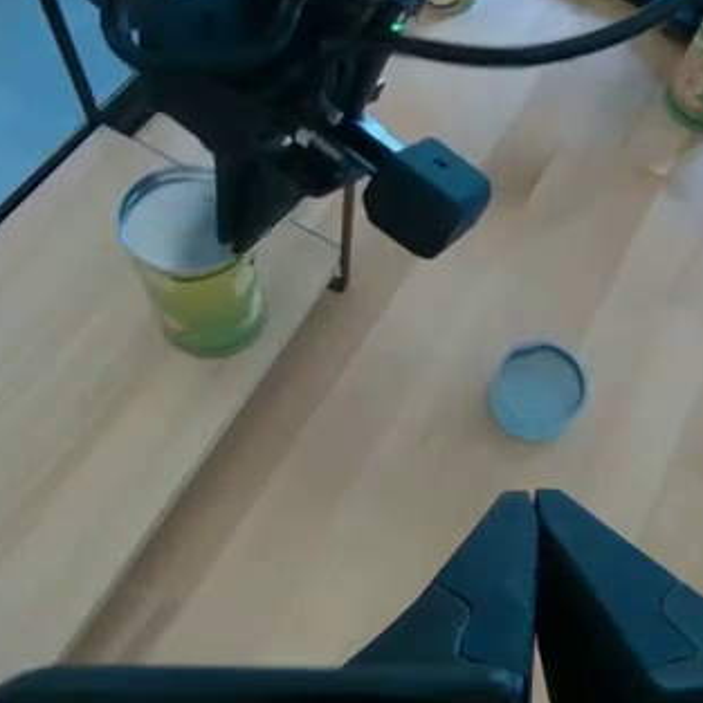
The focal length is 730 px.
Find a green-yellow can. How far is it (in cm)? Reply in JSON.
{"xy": [196, 272], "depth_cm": 37.3}
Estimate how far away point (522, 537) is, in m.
0.09
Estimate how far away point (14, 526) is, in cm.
39.9
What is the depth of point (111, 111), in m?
0.54
